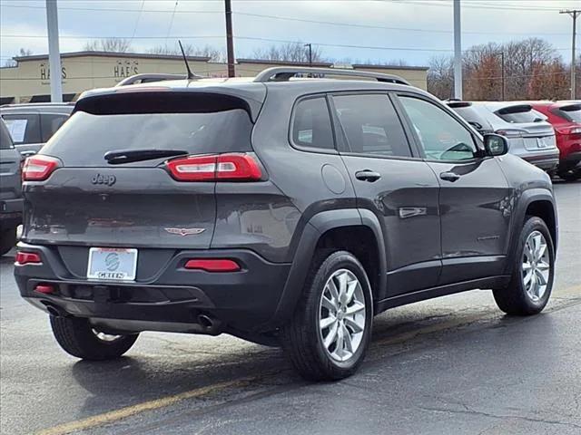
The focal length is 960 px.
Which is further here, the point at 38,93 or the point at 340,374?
the point at 38,93

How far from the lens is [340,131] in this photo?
5.89m

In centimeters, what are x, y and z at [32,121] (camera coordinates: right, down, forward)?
(-376, -140, 1392)

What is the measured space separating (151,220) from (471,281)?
2.63 meters

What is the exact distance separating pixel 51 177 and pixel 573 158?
1645 centimetres

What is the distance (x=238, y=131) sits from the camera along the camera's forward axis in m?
5.24

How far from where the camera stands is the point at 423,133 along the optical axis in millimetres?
6527

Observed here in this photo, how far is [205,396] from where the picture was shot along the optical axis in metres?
5.43

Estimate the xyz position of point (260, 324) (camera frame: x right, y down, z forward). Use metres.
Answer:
(-0.16, 0.59, 5.23)

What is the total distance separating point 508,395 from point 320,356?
106 cm

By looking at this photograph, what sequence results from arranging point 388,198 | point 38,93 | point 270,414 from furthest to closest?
point 38,93 → point 388,198 → point 270,414

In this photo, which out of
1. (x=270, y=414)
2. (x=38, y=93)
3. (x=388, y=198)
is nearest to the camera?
(x=270, y=414)

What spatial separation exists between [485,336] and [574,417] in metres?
1.87

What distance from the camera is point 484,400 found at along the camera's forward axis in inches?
201

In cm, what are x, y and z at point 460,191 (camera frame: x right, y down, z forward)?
(118, -18, 661)

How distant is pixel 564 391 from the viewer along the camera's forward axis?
17.2 feet

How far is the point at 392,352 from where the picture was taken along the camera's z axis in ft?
20.6

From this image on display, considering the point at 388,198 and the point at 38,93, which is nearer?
the point at 388,198

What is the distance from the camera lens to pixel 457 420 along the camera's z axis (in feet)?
15.7

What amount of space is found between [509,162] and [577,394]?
252 cm

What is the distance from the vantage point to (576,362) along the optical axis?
5.86 metres

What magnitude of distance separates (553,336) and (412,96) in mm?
1925

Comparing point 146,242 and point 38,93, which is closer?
point 146,242
